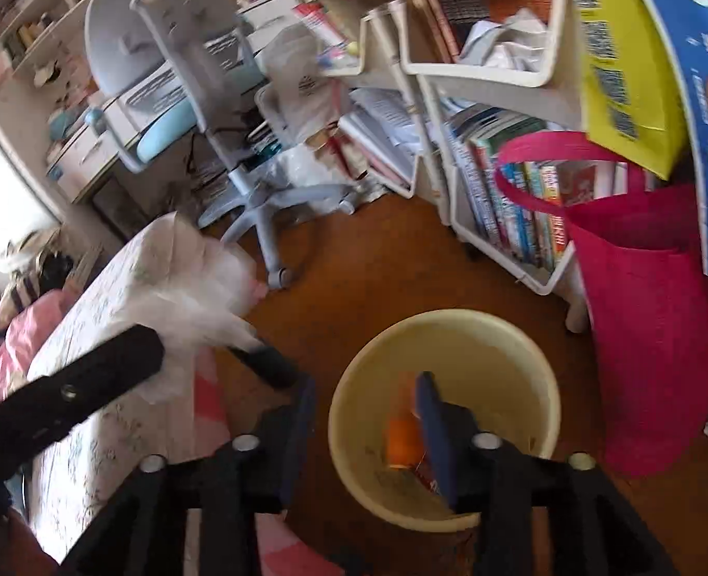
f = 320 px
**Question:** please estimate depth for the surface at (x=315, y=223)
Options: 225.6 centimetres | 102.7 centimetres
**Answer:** 102.7 centimetres

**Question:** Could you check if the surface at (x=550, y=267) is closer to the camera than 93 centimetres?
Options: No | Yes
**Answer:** Yes

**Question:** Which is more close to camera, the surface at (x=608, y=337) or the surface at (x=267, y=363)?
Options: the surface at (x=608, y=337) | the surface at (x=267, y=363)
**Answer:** the surface at (x=608, y=337)

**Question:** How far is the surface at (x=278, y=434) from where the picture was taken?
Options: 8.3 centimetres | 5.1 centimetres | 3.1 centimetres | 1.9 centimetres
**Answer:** 8.3 centimetres

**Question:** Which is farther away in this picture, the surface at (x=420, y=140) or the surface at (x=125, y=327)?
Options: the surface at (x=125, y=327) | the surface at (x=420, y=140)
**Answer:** the surface at (x=420, y=140)

